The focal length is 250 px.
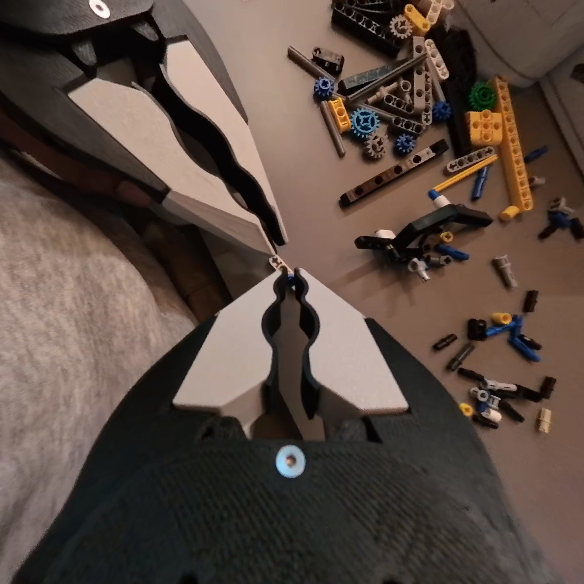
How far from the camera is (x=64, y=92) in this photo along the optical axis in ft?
0.275

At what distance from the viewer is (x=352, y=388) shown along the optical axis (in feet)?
0.225

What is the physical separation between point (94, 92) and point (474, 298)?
237 millimetres

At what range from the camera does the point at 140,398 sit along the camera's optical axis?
0.066 m

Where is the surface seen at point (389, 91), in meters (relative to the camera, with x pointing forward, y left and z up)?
(0.174, -0.069, 0.142)

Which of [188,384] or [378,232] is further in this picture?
[378,232]

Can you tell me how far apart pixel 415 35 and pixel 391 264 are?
0.559 ft

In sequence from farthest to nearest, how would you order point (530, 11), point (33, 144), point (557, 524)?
point (557, 524), point (530, 11), point (33, 144)

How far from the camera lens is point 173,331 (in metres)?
0.153

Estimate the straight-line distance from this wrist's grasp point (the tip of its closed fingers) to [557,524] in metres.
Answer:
0.266

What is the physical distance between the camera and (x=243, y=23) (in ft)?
0.571

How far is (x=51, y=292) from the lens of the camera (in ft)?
0.322

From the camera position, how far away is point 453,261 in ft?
0.591

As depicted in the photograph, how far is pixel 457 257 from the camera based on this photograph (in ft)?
0.576

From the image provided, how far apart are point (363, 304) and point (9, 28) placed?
0.627 ft

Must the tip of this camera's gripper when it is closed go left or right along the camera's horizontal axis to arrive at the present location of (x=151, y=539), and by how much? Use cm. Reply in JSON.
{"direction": "left", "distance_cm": 2.3}

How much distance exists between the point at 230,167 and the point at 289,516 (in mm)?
136

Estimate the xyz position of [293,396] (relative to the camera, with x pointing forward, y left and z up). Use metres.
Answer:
(0.168, -0.001, -0.072)

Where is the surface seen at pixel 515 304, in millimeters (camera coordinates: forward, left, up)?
(182, -166, -10)

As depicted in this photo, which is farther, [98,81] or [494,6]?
[494,6]

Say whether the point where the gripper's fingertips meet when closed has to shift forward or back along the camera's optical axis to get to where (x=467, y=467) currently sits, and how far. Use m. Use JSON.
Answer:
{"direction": "back", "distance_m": 0.100}

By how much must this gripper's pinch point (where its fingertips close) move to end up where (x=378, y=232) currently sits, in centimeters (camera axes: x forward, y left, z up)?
(1.3, -5.9, 2.6)

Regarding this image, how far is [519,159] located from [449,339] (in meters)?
0.141

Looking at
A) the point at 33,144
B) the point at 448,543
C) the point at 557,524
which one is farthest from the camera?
the point at 557,524

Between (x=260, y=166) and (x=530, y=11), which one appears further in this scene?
(x=530, y=11)

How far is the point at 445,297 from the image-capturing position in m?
0.178

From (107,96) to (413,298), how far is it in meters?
0.194
